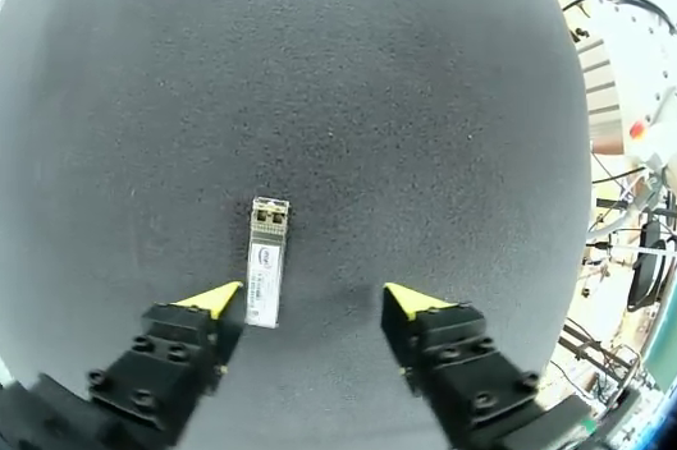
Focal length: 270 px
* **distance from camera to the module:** 102 mm
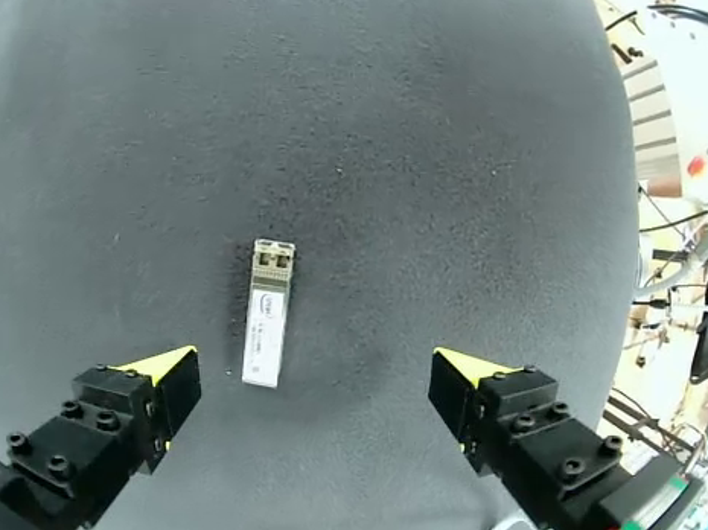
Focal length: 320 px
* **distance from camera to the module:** 113 mm
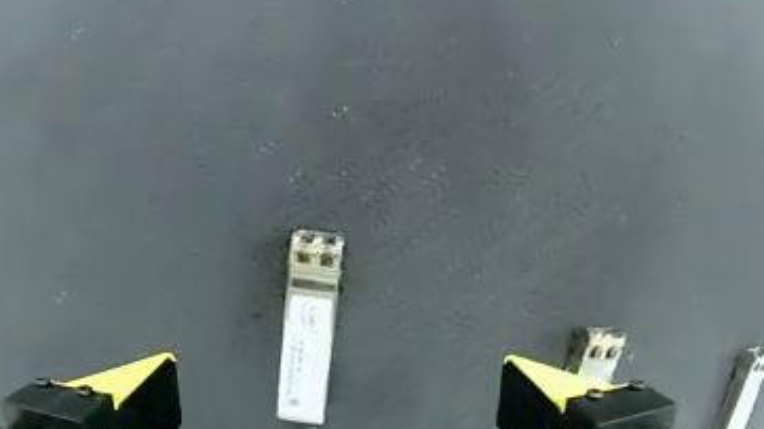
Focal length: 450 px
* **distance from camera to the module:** 122 mm
